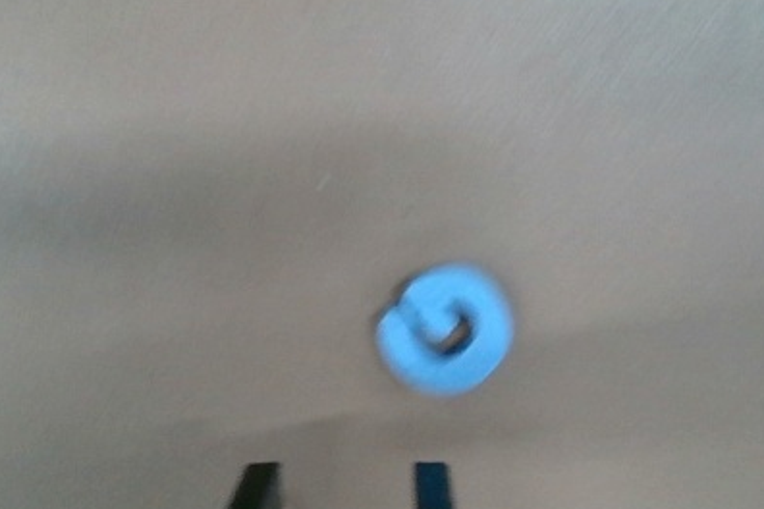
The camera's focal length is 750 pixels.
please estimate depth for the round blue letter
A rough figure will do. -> 8 in
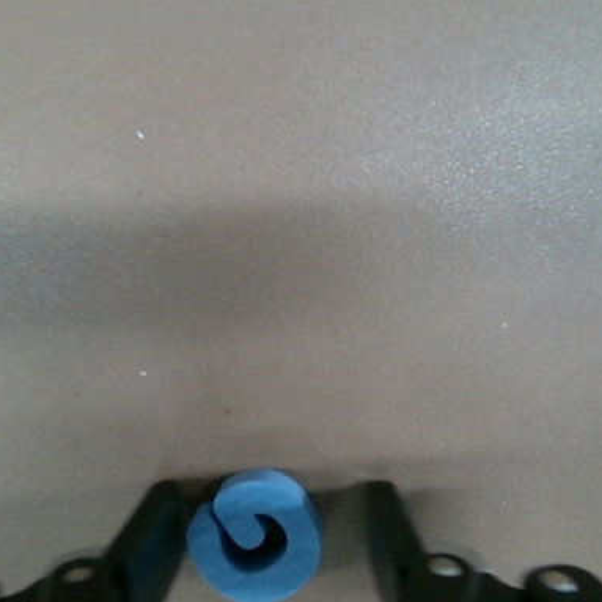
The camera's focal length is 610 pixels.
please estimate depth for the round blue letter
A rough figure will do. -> 6 in
